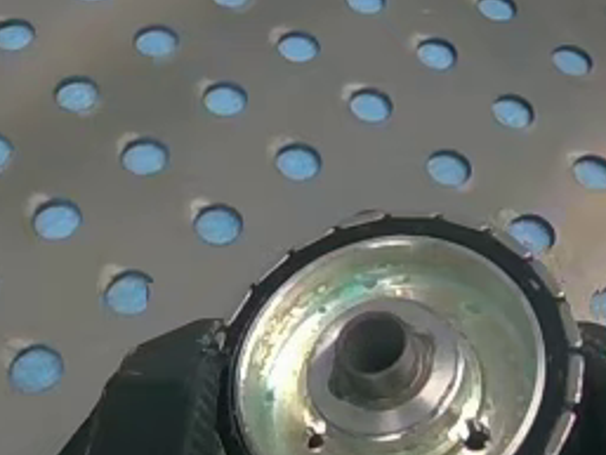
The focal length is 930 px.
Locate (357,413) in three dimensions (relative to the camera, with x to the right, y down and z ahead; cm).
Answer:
(0.5, 1.7, 8.7)

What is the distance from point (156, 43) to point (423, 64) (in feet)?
0.141

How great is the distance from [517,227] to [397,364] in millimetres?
55

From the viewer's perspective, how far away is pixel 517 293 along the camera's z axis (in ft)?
0.297

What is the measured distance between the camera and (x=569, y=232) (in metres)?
0.134

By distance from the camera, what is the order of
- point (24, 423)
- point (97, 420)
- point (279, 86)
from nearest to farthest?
point (97, 420), point (24, 423), point (279, 86)

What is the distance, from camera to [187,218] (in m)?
0.133

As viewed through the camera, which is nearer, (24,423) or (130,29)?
(24,423)

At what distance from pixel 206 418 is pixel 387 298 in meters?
0.022

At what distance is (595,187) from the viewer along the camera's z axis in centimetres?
13.8

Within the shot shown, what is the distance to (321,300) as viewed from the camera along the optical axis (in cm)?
9.6

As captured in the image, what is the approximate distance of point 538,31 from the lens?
0.507 feet

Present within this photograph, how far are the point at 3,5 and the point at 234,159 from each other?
5.0 cm

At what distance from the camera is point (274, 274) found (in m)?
0.098

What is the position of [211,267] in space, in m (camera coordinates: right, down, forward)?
(-0.013, 0.006, 0.129)

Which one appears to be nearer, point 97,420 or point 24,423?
point 97,420

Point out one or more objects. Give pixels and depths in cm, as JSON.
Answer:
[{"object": "metal rollers", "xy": [397, 409], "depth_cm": 8.6}]

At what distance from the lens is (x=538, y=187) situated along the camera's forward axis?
0.454 ft
